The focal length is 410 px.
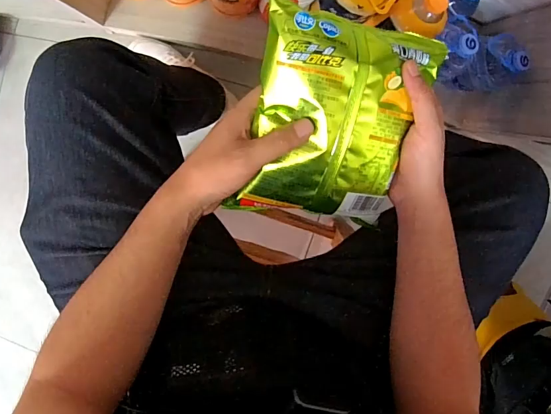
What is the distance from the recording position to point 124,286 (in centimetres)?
30.4

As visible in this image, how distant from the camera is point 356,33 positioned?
0.995ft

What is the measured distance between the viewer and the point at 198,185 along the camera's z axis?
1.045 feet

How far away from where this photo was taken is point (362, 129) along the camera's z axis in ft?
1.054

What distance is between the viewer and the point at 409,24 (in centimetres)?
50.8

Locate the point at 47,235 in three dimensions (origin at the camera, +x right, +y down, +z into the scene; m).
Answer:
(-0.213, 0.027, 0.338)

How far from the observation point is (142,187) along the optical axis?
13.95 inches

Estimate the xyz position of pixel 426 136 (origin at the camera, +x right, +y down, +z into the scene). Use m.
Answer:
(0.124, -0.057, 0.315)

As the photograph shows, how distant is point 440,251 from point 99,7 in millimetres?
694

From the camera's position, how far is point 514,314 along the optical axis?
84.7 centimetres

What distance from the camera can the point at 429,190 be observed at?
0.333 meters

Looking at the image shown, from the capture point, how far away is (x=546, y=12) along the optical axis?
51.6 centimetres

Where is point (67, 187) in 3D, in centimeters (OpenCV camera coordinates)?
(-18.5, -1.8, 33.0)
